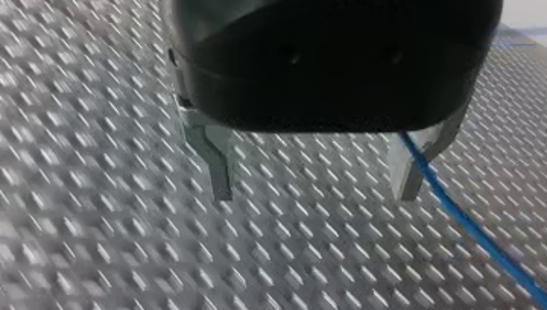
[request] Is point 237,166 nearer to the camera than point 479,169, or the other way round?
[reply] Point 237,166.
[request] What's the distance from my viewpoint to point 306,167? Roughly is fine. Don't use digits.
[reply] Twenty-eight centimetres.
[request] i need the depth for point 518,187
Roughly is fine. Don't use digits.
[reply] Thirty-four centimetres.
